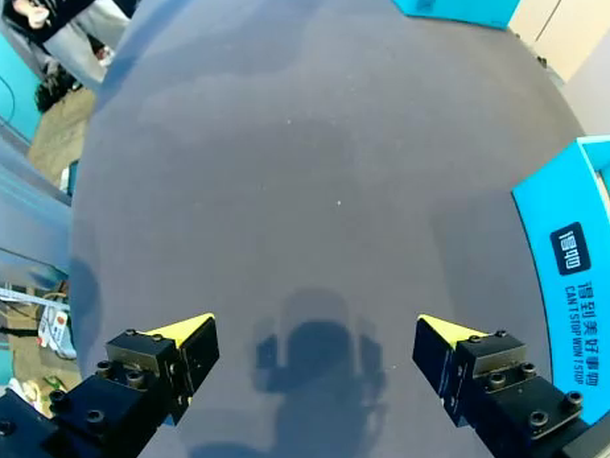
the spot at column 152, row 420 depth (from camera)	0.055m
sensor-to-spot at column 416, row 137 distance	0.330m
the spot at column 362, row 434 distance from lens	0.237m
more distant of the spot at column 277, row 75 / the spot at column 143, row 297	the spot at column 277, row 75
